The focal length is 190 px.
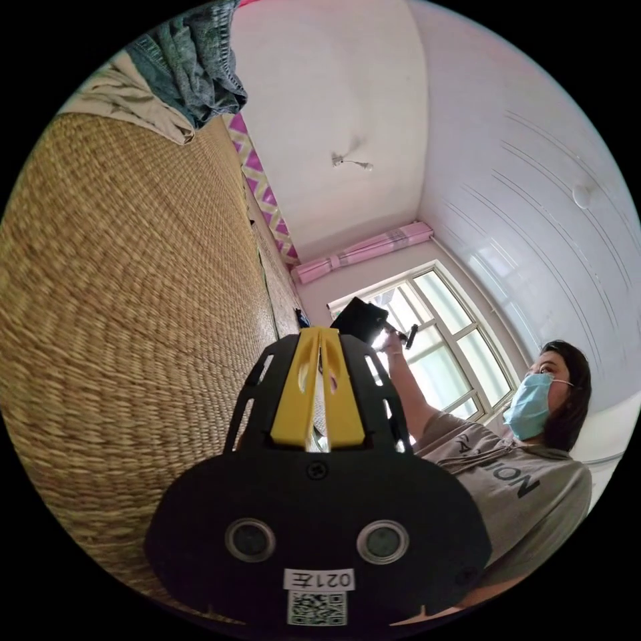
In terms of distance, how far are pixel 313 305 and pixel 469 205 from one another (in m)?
2.938

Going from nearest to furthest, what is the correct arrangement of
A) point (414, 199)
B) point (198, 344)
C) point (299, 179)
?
point (198, 344) → point (299, 179) → point (414, 199)

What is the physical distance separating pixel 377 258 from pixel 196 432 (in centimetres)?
344.0

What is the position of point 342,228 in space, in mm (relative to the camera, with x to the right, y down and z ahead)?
(331, -1645, 2883)

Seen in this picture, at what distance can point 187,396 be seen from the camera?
0.122 m

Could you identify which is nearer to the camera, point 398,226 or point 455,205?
point 455,205

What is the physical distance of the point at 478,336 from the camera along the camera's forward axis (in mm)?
2508

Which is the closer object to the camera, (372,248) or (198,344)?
(198,344)

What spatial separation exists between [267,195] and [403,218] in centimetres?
254.9

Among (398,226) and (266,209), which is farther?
(398,226)

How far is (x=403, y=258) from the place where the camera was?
305.2 cm

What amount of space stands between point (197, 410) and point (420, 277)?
12.152ft

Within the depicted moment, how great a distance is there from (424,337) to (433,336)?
148 mm

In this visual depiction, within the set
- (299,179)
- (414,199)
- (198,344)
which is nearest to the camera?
(198,344)

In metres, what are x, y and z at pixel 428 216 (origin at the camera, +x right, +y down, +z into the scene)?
(2.018, -2.101, 2.903)

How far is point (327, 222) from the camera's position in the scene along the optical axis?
270.4cm

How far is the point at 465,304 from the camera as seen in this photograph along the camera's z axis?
267.1cm

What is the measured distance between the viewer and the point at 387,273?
2979mm

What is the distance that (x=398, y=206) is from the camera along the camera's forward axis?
2.826 meters

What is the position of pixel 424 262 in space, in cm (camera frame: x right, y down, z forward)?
(181.6, -115.9, 296.8)

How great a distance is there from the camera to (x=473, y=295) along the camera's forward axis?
8.367 ft

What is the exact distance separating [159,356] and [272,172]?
8.423 ft

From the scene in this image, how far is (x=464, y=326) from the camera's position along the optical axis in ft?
8.619
